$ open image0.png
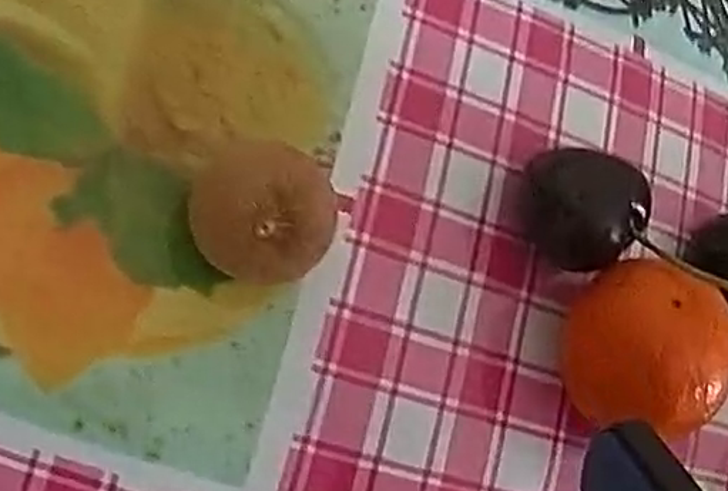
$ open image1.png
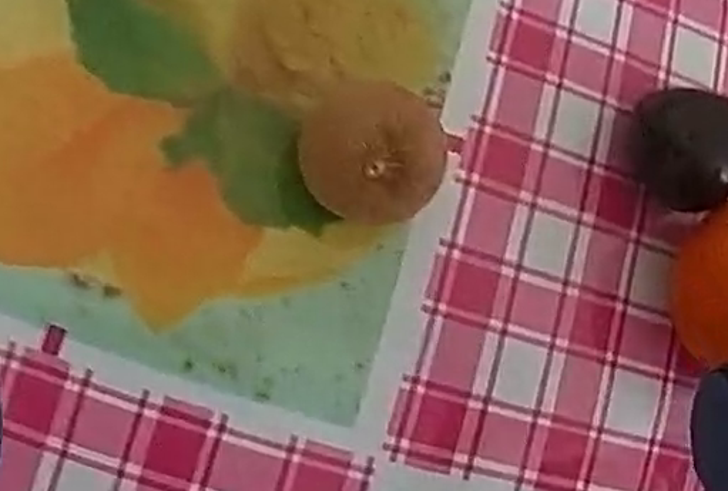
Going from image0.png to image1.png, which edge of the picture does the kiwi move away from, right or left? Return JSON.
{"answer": "left"}

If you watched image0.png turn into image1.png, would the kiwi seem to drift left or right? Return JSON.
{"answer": "right"}

